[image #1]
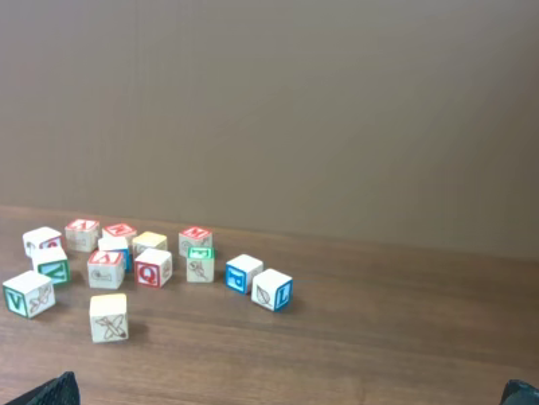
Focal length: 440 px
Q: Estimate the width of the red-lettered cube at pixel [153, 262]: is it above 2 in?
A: no
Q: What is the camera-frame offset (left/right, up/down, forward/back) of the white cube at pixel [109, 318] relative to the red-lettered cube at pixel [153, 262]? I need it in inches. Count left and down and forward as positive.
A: [+0.4, +1.7, -3.5]
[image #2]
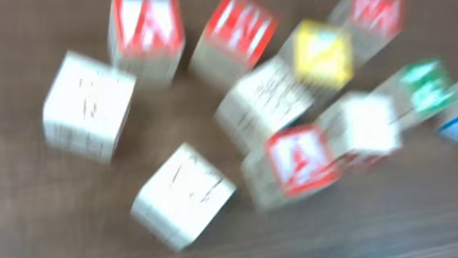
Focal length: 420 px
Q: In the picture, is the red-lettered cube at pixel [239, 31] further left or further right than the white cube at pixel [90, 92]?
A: right
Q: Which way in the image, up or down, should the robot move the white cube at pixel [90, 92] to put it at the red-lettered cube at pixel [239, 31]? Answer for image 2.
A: up
